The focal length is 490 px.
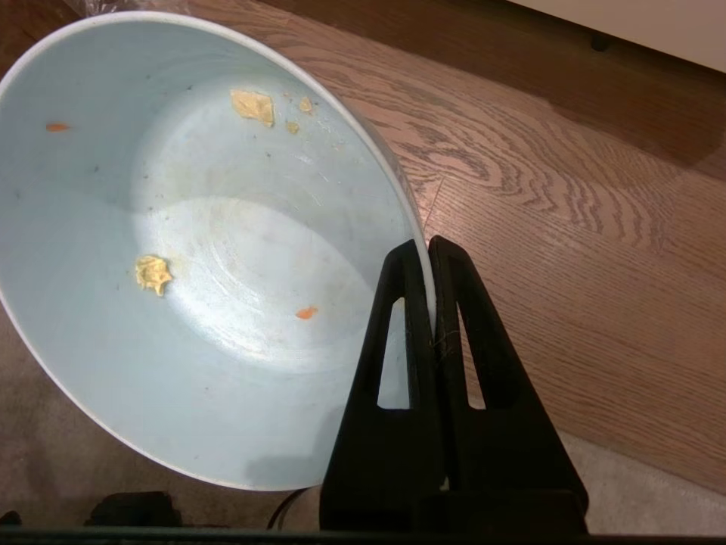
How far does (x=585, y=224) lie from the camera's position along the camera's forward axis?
66.2 centimetres

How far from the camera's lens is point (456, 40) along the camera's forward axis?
71.3 cm

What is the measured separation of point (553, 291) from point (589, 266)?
62 mm

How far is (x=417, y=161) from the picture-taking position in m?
0.693

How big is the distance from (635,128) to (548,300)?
28.1 centimetres

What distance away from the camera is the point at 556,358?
0.643 metres

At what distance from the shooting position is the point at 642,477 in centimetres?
61.3

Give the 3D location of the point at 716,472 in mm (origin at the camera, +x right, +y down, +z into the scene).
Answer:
(464, 262, 606)

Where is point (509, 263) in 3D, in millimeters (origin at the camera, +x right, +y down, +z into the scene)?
(203, -12, 665)

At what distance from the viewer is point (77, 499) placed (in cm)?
66.3

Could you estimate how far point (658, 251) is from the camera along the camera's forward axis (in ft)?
2.128

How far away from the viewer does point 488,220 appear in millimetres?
675

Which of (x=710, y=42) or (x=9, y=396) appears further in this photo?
(x=9, y=396)

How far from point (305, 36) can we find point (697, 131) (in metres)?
0.590

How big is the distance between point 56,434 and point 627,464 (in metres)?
0.771

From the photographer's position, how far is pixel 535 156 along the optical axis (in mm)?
680

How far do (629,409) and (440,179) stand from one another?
405 millimetres

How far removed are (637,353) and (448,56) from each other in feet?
1.640

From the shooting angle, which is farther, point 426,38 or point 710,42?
point 426,38

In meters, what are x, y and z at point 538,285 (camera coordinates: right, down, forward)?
(0.242, 0.018, 0.657)

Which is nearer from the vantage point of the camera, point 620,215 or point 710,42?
point 710,42
